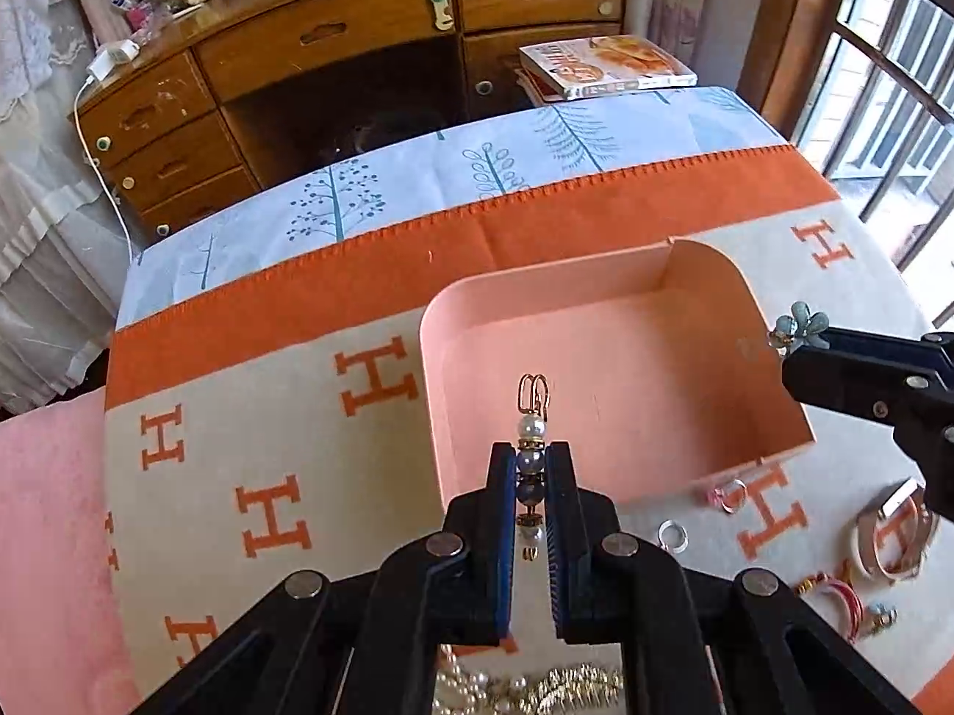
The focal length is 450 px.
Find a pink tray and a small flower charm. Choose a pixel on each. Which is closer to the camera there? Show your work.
Pink tray: pixel (655, 360), depth: about 25.6 cm
Small flower charm: pixel (794, 331), depth: about 13.5 cm
Depths: 13.5 < 25.6
Closer to the camera: small flower charm
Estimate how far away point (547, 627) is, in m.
0.191
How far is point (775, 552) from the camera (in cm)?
20.0
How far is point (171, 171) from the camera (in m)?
0.713
